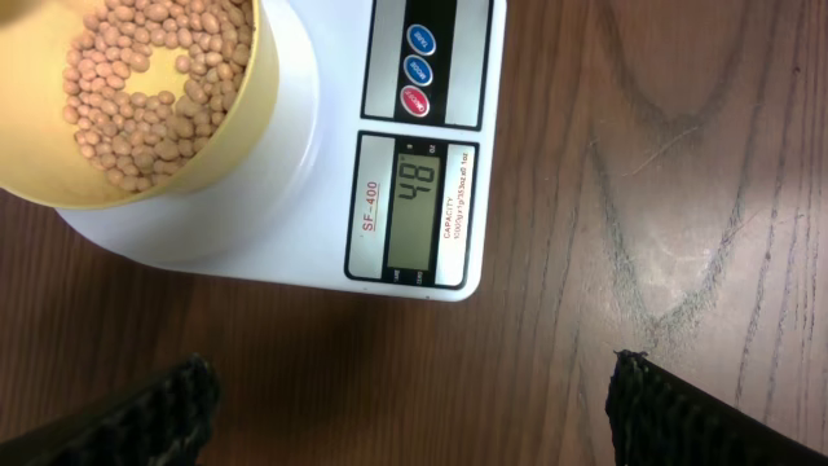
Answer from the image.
Centering the tool tip on the scale at (x=346, y=212) calls for a sideways translation of 3.2 centimeters to the left.
The side-to-side move that centers the gripper on the bowl at (x=47, y=174) is 14.3 centimeters to the left.
The display at (x=418, y=167) is located 12.0 centimeters from the end effector's fingertips.
The TCP, moving up or down in the tool frame to center on the bowl at (x=47, y=174), needs to go 2.2 centimeters up.
